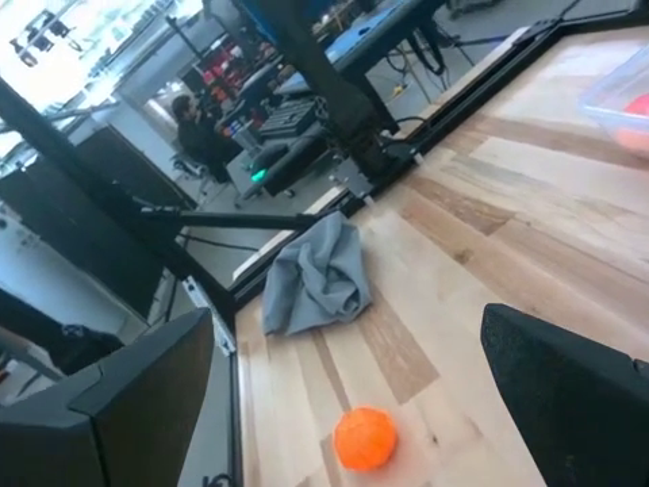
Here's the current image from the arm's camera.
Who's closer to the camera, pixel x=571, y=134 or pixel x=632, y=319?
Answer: Pixel x=632, y=319
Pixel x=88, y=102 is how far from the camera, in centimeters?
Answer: ~468.2 centimetres
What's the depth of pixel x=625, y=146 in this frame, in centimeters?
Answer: ~43.4 centimetres
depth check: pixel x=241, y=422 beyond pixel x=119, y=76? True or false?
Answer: False
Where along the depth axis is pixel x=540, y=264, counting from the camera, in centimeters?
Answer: ~41.3 centimetres
